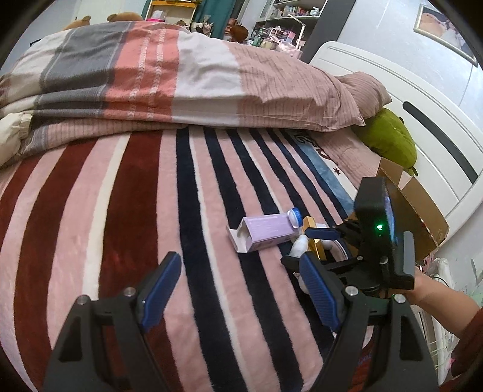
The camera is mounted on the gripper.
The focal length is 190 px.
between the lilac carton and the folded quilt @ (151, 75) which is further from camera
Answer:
The folded quilt
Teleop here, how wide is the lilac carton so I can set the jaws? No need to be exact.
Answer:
5cm
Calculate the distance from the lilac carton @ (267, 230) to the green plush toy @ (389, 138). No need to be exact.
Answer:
69cm
